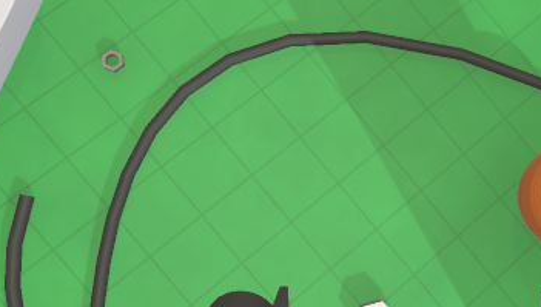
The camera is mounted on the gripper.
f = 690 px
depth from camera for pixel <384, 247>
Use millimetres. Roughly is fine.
~371 millimetres

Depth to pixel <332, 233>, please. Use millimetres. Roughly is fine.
~372 millimetres

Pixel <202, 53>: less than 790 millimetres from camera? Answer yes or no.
yes

